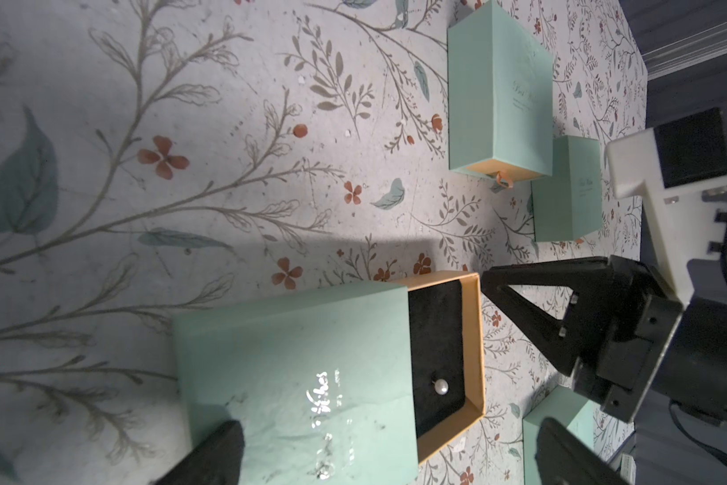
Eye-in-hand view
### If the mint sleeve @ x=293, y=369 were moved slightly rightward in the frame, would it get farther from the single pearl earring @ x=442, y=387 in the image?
No

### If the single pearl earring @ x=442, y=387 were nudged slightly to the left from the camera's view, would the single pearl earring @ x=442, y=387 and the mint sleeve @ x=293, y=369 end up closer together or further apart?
Closer together

